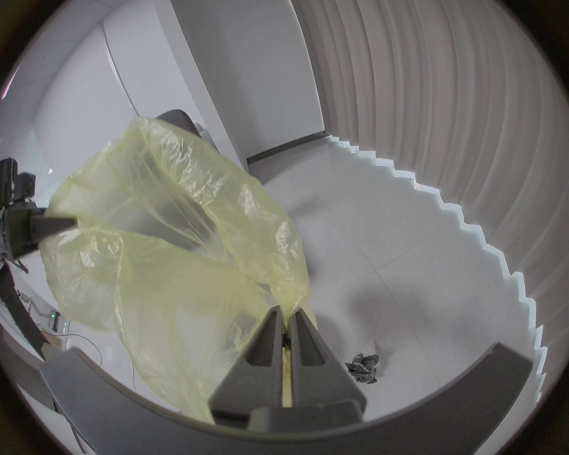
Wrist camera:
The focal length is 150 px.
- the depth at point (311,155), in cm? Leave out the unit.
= 155.3
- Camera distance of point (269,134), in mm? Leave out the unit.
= 1650
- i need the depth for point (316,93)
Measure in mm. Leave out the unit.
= 1445
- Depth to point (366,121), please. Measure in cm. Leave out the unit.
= 103.8
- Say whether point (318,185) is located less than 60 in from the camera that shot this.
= yes
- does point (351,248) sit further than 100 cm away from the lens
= no
